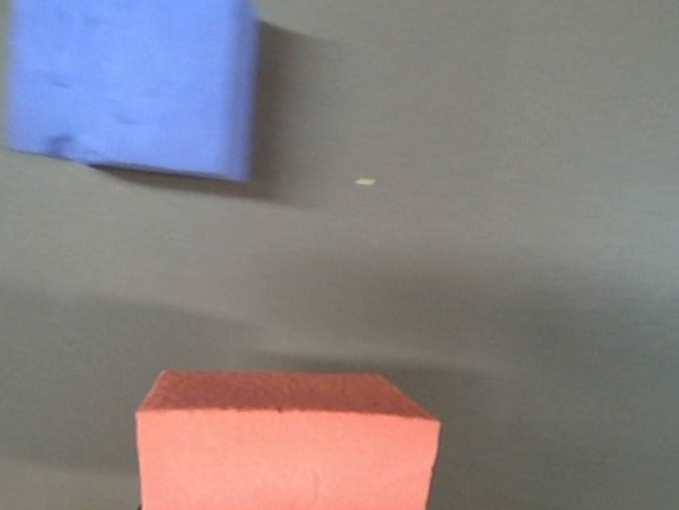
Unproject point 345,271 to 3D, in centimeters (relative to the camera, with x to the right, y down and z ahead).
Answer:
(0.2, 0.6, 24.8)

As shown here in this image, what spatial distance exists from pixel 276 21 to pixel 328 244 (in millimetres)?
82

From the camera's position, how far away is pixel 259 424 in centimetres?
11.9

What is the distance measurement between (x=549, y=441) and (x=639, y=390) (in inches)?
1.57

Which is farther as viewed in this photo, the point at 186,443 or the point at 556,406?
the point at 556,406

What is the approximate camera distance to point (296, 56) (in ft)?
0.792

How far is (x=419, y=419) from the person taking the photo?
123 mm

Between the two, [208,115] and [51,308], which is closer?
[208,115]

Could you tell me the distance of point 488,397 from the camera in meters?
0.253

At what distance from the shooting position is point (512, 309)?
251 mm

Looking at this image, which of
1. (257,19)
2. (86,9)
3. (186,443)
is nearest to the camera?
(186,443)

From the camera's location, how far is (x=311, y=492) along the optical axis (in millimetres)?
121

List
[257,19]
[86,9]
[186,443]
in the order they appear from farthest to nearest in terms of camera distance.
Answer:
[257,19] > [86,9] > [186,443]

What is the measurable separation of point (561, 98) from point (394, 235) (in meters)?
0.078

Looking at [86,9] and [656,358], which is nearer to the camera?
[86,9]

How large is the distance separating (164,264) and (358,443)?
0.146m

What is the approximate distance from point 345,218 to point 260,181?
1.34 inches

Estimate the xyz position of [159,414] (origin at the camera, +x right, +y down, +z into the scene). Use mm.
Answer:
(-33, 29, 117)

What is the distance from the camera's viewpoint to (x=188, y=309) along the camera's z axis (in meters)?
0.247

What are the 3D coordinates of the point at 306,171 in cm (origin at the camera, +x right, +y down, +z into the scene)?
(-1.2, -3.0, 24.5)

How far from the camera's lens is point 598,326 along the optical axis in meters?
0.253

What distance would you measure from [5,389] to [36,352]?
0.020m

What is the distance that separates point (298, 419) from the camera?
12.0cm
